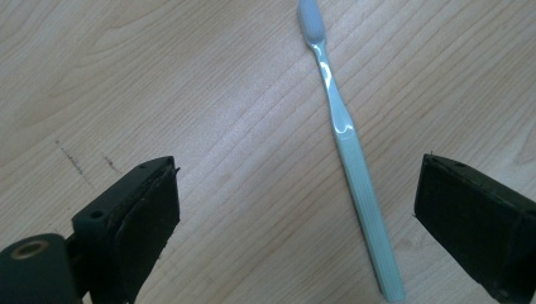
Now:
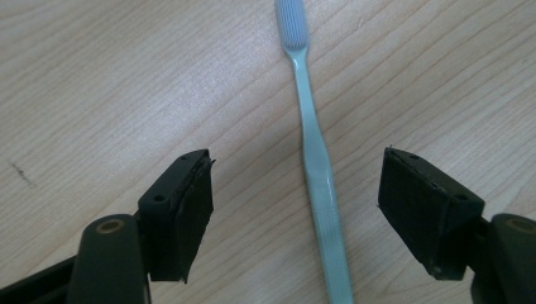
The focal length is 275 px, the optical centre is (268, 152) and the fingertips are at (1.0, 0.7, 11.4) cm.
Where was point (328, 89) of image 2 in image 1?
[345, 69]
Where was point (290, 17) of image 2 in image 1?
[309, 18]
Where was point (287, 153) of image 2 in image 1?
[318, 125]
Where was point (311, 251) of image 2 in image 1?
[349, 209]
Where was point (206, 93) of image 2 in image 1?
[250, 84]
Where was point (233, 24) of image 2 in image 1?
[267, 31]
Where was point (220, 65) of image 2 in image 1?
[260, 61]
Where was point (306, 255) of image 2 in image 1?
[345, 213]
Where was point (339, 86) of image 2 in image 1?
[354, 66]
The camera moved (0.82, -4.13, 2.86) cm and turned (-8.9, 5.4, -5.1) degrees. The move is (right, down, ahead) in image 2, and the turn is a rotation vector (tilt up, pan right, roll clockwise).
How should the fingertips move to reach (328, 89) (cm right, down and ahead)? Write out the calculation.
Same point in image 1: (345, 69)
Lens distortion: small
Without the rotation = (345, 69) rotated by (8.9, -5.4, 5.1) degrees = (331, 29)
Shift in y = 29 - 89 = -60 px
Pixels from centre = 29 - 152 = -123 px
Depth = (focal length × move down - pixels from centre × move ahead) / shift = (275 × (-4.13) - (-123) × 2.86) / (-60) = (-1135.75 - (-351.78)) / (-60) = -783.97 / (-60) = 13.1 cm
Right of the camera = (x - centre x) × depth / focal length = (328 - 268) × 13.1 / 275 = 2.9 cm
Down from the camera = (y - centre y) × depth / focal length = (89 - 152) × 13.1 / 275 = -3.0 cm
From the fingertips = (right, down, depth) - fingertips = (2.9, -3.0, 13.1) - (1.0, 0.7, 11.4) = (1.9, -3.7, 1.7) cm
Between the fingers? no
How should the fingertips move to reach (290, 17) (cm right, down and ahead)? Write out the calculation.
Same point in image 1: (309, 18)
Lens distortion: small
Without the rotation = (309, 18) rotated by (8.9, -5.4, 5.1) degrees = (300, -34)
Shift in y = -34 - 17 = -51 px
Pixels from centre = -34 - 152 = -186 px
Depth = (focal length × move down - pixels from centre × move ahead) / shift = (275 × (-4.13) - (-186) × 2.86) / (-51) = (-1135.75 - (-531.96)) / (-51) = -603.79 / (-51) = 11.8 cm
Right of the camera = (x - centre x) × depth / focal length = (290 - 268) × 11.8 / 275 = 0.9 cm
Down from the camera = (y - centre y) × depth / focal length = (17 - 152) × 11.8 / 275 = -5.8 cm
From the fingertips = (right, down, depth) - fingertips = (0.9, -5.8, 11.8) - (1.0, 0.7, 11.4) = (-0.1, -6.5, 0.4) cm
Between the fingers? no
